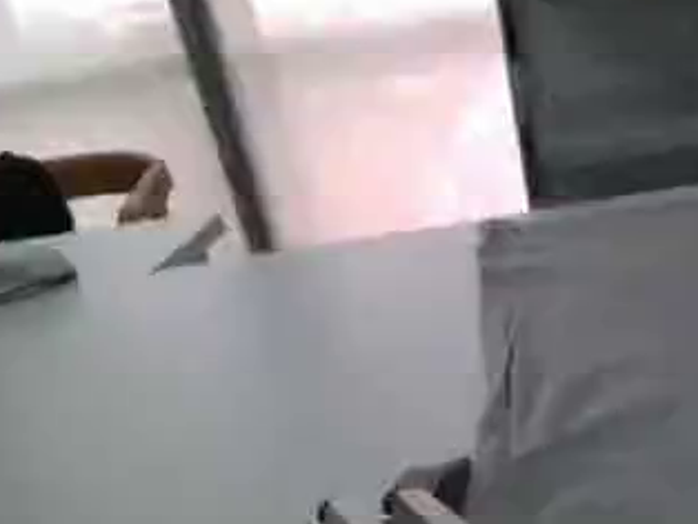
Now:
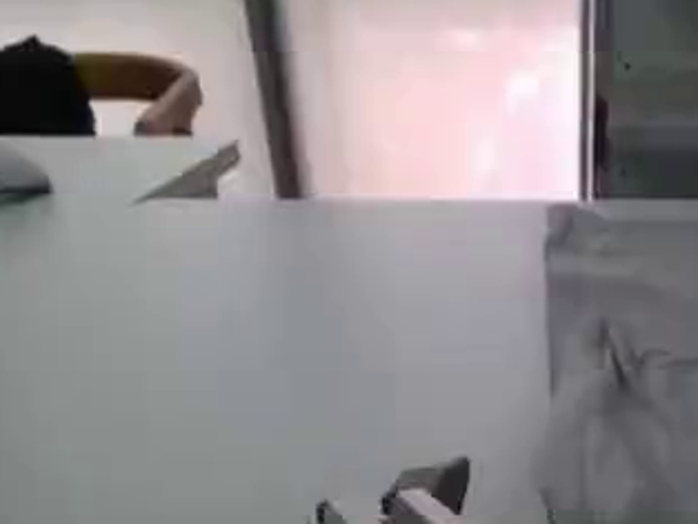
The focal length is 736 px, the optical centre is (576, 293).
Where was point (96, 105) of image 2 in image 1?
[74, 204]
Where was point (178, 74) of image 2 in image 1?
[147, 164]
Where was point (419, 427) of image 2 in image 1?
[395, 385]
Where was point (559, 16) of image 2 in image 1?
[486, 57]
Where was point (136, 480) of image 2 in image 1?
[208, 446]
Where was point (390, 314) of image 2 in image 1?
[365, 320]
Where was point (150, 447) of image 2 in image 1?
[211, 427]
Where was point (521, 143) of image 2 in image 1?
[470, 176]
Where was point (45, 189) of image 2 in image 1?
[73, 275]
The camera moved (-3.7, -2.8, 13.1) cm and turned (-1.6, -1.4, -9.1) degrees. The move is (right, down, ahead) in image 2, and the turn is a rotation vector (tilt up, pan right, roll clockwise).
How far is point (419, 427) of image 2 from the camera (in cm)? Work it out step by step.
Same point in image 1: (395, 385)
Lens distortion: small
Without the rotation = (395, 385) rotated by (1.6, 1.4, 9.1) degrees = (404, 336)
Shift in y = 336 - 427 = -91 px
Pixels from centre = 336 - 293 = 43 px
Depth = (focal length * move down - pixels from centre * move ahead) / shift = (736 * (-2.8) - 43 * 13.1) / (-91) = (-2060.8 - 563.3) / (-91) = -2624.1 / (-91) = 28.8 cm
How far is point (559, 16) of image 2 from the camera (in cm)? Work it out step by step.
Same point in image 1: (486, 57)
Lens distortion: small
Without the rotation = (486, 57) rotated by (1.6, 1.4, 9.1) degrees = (544, 25)
Shift in x = 544 - 559 = -15 px
Pixels from centre = 544 - 576 = -32 px
Depth = (focal length * move right - pixels from centre * move ahead) / shift = (736 * (-3.7) - (-32) * 13.1) / (-15) = (-2723.2 - (-419.2)) / (-15) = -2304 / (-15) = 153.6 cm
